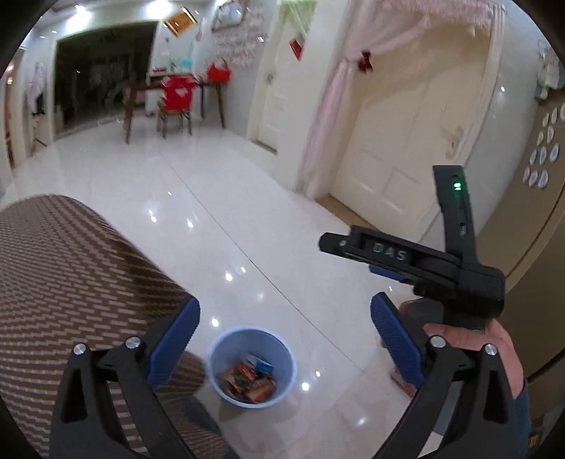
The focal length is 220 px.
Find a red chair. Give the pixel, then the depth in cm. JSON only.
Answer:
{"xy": [177, 94], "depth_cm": 195.7}

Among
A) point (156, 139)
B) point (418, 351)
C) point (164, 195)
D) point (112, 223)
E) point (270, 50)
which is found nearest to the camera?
point (418, 351)

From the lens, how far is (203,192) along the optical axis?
5.013 feet

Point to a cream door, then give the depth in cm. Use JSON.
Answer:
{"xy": [399, 141], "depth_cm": 131.2}

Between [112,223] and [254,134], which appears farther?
[254,134]

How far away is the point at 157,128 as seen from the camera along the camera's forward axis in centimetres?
249.5

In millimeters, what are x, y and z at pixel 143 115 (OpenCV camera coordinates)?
(-2717, -2341, 3079)

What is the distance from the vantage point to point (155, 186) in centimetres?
145.6

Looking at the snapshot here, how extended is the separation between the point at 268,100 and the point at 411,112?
1774 millimetres

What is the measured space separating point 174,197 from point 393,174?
1.625 m

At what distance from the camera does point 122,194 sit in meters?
1.301

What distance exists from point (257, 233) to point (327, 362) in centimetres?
83.4

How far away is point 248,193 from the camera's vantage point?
1648 mm

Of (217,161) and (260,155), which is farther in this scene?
(260,155)

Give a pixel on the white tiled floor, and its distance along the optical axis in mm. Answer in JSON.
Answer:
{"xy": [247, 226], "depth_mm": 1348}

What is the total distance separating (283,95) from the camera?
2.114 m

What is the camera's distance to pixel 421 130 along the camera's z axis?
1156mm

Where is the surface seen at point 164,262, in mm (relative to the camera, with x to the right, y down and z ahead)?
(-610, 132, 988)

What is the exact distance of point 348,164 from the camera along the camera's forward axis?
169.9cm

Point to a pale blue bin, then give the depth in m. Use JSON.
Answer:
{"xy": [253, 367], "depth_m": 0.668}

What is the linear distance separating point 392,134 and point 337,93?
1.636 ft
